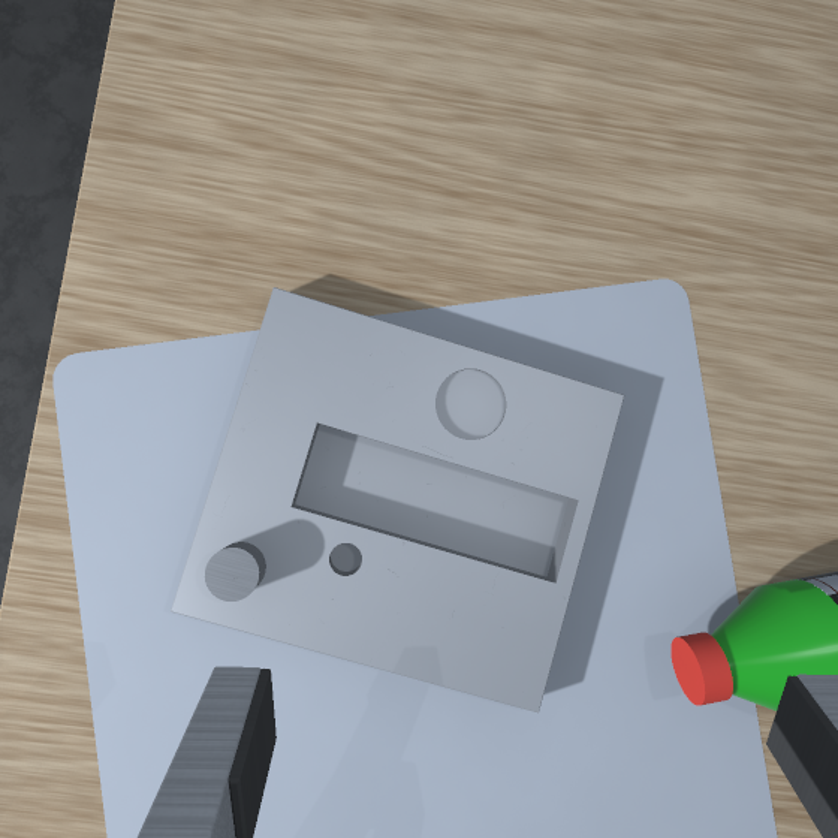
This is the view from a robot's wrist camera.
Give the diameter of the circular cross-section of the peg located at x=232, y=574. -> 0.023 m
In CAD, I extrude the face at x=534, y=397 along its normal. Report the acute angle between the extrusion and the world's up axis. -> 0 degrees
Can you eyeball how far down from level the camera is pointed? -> 85 degrees
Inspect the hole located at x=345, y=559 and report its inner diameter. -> 0.016 m
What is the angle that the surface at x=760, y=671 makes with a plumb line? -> 60 degrees
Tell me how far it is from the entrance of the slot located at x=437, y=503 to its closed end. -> 0.016 m
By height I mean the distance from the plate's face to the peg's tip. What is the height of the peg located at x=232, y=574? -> 0.018 m
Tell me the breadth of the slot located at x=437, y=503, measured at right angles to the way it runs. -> 0.041 m
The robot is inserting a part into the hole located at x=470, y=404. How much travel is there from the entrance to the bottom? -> 0.003 m
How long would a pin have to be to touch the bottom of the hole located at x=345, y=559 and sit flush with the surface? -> 0.011 m
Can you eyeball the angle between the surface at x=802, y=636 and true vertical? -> 47 degrees
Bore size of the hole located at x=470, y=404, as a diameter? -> 0.035 m
